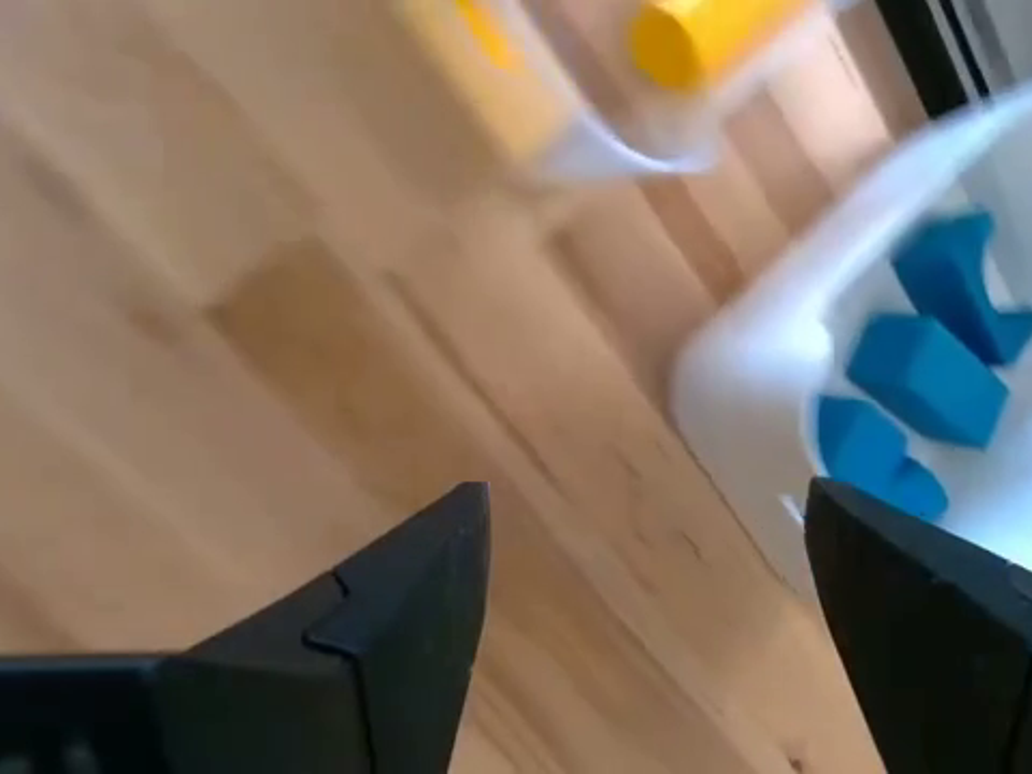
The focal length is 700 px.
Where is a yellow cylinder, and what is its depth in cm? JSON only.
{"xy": [697, 35], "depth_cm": 21.2}
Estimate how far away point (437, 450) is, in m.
0.218
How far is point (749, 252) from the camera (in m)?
0.265
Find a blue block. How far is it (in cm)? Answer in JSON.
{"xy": [912, 366], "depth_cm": 25.9}
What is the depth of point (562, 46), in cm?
22.5
